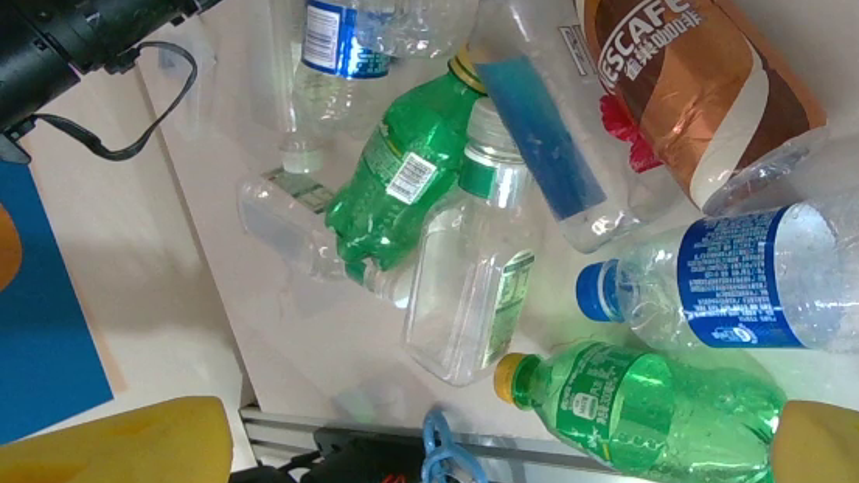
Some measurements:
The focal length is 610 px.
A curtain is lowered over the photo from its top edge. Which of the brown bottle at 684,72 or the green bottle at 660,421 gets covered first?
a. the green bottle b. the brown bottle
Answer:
b
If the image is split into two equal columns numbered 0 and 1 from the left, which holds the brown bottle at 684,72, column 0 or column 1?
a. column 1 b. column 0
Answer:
a
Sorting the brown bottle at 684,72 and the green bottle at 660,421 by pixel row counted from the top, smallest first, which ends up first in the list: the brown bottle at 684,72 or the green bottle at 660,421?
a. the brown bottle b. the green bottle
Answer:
a
